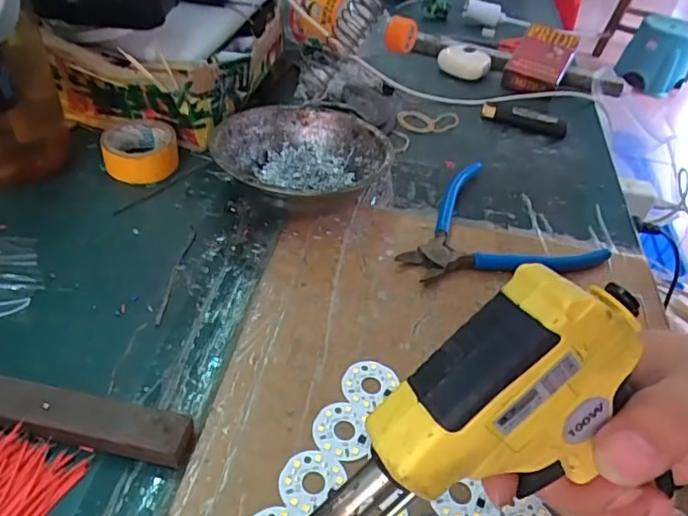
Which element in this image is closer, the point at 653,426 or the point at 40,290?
the point at 653,426

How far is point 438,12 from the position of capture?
751 mm

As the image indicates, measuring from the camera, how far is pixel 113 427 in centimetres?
25.5

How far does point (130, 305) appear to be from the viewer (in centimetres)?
32.6

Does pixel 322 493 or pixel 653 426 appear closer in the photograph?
pixel 653 426

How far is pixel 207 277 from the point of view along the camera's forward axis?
1.148 feet

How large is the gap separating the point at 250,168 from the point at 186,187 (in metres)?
0.05

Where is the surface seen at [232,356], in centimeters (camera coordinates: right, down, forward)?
(-6.1, 5.4, 30.3)

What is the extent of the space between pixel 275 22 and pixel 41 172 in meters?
0.24

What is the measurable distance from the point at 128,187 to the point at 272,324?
0.17 m

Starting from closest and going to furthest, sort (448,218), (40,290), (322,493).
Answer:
(322,493)
(40,290)
(448,218)

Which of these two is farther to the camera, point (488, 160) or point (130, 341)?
point (488, 160)

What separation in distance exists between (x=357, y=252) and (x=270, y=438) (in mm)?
147

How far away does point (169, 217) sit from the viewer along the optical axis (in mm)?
390

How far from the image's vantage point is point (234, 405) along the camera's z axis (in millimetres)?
281

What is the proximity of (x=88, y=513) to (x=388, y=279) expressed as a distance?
8.21 inches

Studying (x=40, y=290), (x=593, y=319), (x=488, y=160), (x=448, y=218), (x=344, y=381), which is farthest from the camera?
(x=488, y=160)

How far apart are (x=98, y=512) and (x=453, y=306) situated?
0.22 metres

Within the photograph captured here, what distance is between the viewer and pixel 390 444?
0.561 feet

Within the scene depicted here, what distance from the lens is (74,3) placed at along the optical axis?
17.39 inches

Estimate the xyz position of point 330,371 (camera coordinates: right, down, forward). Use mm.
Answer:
(-7, 62, 303)

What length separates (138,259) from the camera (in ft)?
1.17

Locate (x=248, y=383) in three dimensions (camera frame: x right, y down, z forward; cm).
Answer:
(-5.0, 6.6, 29.2)
